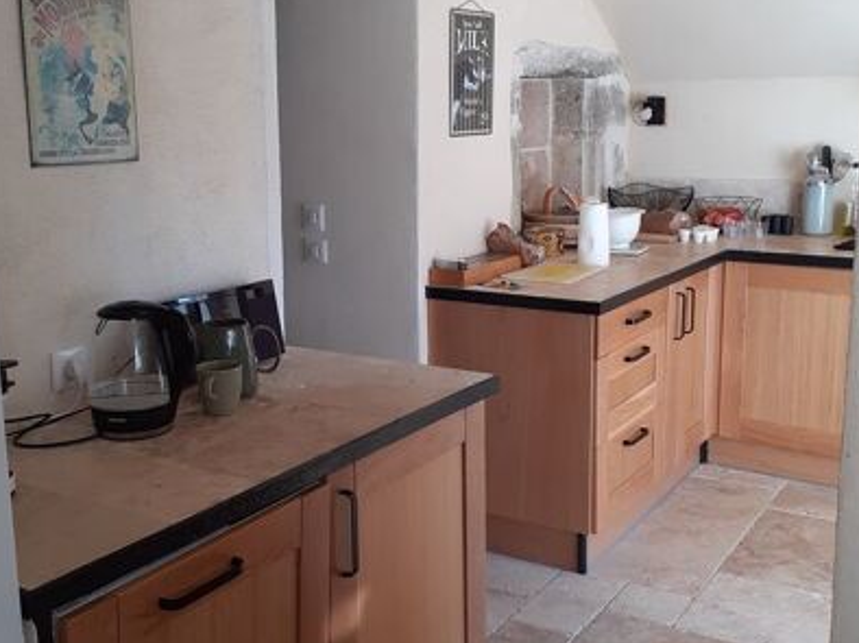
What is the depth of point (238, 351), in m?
2.267
